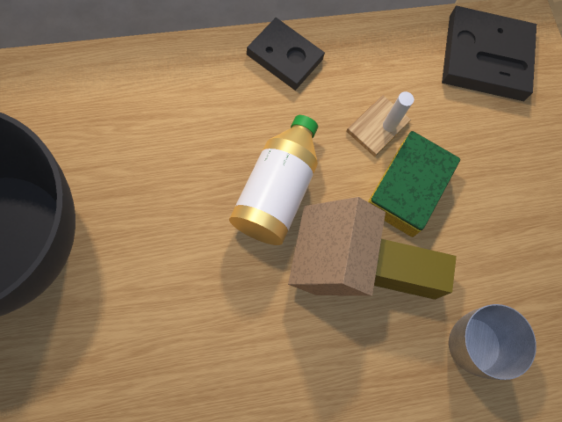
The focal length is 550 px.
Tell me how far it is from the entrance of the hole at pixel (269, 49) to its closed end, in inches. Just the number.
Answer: 0.3
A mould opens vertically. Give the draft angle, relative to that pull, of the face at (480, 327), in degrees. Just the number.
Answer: 89
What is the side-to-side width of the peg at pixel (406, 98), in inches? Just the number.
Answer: 0.7
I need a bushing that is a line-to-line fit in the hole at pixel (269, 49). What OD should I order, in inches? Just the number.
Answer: 0.4
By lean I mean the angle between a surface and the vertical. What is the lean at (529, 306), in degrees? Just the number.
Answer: 90
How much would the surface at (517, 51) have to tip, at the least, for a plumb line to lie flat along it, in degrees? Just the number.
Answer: 90
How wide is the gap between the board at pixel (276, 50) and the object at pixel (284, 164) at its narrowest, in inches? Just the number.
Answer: 2.2
